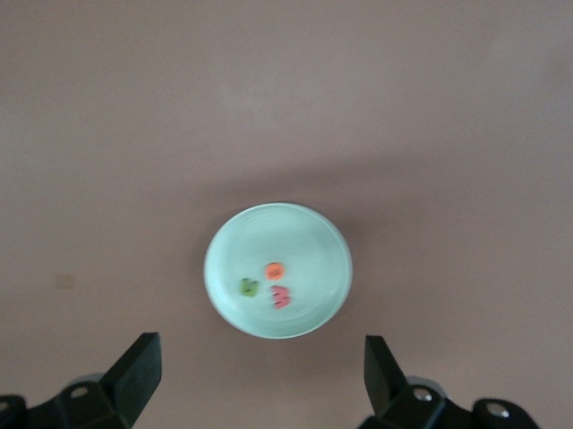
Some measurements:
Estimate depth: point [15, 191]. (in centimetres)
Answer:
I'd say 48 centimetres.
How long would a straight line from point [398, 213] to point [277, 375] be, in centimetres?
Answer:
Estimated: 31 centimetres.
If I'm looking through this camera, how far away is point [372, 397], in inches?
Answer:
Looks like 5 inches.
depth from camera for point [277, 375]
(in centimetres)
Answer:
Around 54 centimetres.
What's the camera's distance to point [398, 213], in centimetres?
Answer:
It's about 48 centimetres away.
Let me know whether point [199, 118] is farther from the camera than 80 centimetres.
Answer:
No
